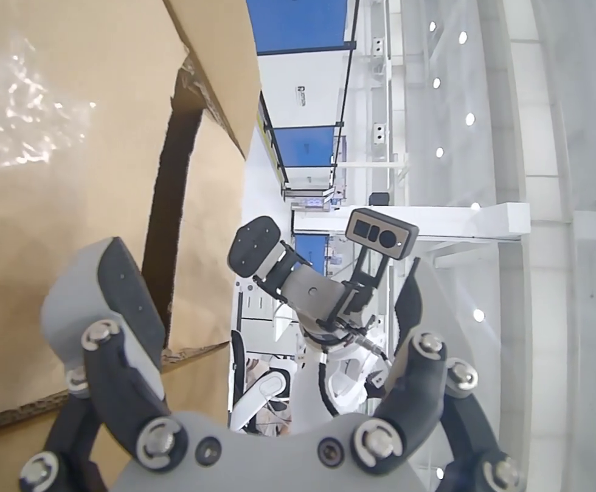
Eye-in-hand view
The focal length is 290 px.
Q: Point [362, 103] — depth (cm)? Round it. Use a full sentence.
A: Point [362, 103] has a depth from the camera of 634cm.
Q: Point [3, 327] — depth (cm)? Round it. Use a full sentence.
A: Point [3, 327] has a depth from the camera of 8cm.
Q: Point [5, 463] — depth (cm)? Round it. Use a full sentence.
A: Point [5, 463] has a depth from the camera of 8cm.
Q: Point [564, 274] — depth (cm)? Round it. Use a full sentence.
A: Point [564, 274] has a depth from the camera of 516cm.
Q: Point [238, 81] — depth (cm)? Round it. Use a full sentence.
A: Point [238, 81] has a depth from the camera of 31cm.
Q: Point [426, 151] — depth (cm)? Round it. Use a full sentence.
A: Point [426, 151] has a depth from the camera of 669cm.
